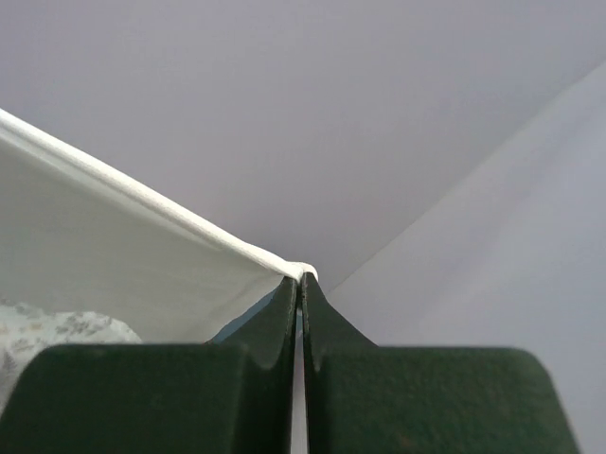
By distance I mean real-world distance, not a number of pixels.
Checking: how far is the point at column 306, row 47 from the point at column 530, row 54? No need to be exact.
Going straight from the point at column 306, row 47 to the point at column 530, row 54 covers 14 in.
Checking: how far is the point at column 421, row 117 from the point at column 244, row 143? No need to be exact.
Going straight from the point at column 421, row 117 to the point at column 244, row 143 covers 13 in.
Checking: how far is the point at column 262, row 34 from the point at column 378, row 232? No need to be exact.
Going straight from the point at column 262, row 34 to the point at column 378, row 232 covers 17 in.
between the point at column 421, row 117 and the point at column 51, row 307 which is further from camera
Of the point at column 421, row 117 and the point at column 51, row 307, the one sitting further away is the point at column 421, row 117.
Which is farther out, the point at column 378, row 232 or the point at column 262, row 34?
Of the pair the point at column 378, row 232 and the point at column 262, row 34, the one farther out is the point at column 378, row 232.
Tell me how far into the scene the point at column 244, row 143 sits, measured from the camera. No need to be exact.
The point at column 244, row 143 sits 27 in from the camera.
Tell me the distance from the viewpoint to the point at column 530, row 54. No need to be exact.
From where the picture was taken, the point at column 530, row 54 is about 22 in away.
Could you estimate how far the point at column 306, row 47 is from the camera? No need to be exact.
From where the picture was taken, the point at column 306, row 47 is about 23 in away.
